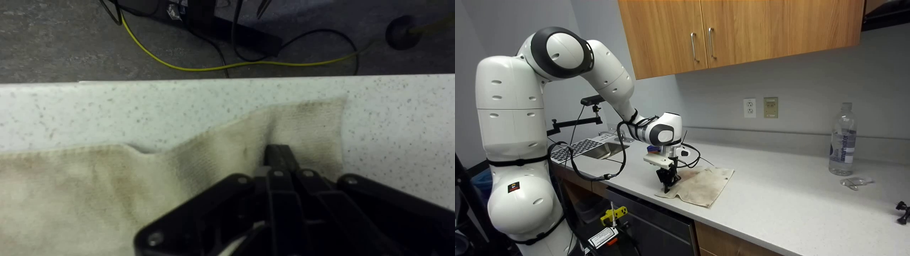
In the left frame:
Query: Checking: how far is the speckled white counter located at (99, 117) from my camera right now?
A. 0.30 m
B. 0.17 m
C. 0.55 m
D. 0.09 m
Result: B. 0.17 m
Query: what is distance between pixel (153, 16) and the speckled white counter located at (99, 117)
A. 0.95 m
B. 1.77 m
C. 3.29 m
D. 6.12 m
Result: A. 0.95 m
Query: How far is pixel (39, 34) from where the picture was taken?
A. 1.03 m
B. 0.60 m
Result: A. 1.03 m
